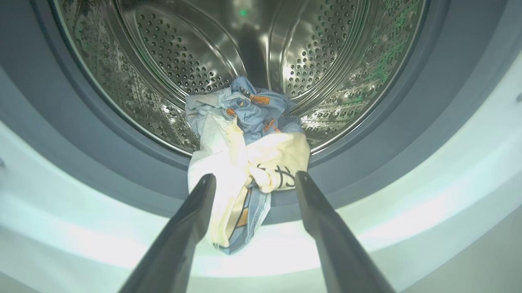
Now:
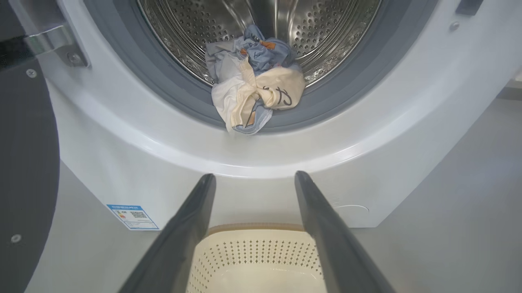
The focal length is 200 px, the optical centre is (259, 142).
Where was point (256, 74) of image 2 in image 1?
[247, 140]
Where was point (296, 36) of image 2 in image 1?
[290, 75]
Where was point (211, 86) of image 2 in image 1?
[189, 157]
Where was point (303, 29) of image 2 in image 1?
[297, 68]
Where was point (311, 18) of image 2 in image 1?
[306, 56]
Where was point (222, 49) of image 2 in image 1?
[205, 103]
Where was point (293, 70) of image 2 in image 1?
[293, 133]
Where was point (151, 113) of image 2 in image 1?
[102, 214]
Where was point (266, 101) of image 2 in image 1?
[263, 186]
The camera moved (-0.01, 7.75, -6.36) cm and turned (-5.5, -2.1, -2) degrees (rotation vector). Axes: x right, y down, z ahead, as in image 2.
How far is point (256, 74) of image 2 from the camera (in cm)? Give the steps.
Same point in image 1: (247, 140)
Lens distortion: small
With the camera's turn undone = (247, 140) rotated by (5.5, 2.1, 2) degrees = (255, 120)
Disparity in y = 120 - 74 = 46 px
Pixels from centre = 120 - 142 = -22 px
Depth = (focal length * move down - pixels from centre * move ahead) / disparity = (200 * 7.75 - (-22) * (-6.36)) / 46 = (1550 - 139.92) / 46 = 1410.08 / 46 = 30.7 cm
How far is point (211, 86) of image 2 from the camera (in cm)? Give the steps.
Same point in image 1: (189, 157)
Lens distortion: small
With the camera's turn undone = (189, 157) rotated by (5.5, 2.1, 2) degrees = (197, 135)
Disparity in y = 135 - 86 = 49 px
Pixels from centre = 135 - 142 = -7 px
Depth = (focal length * move down - pixels from centre * move ahead) / disparity = (200 * 7.75 - (-7) * (-6.36)) / 49 = (1550 - 44.52) / 49 = 1505.48 / 49 = 30.7 cm
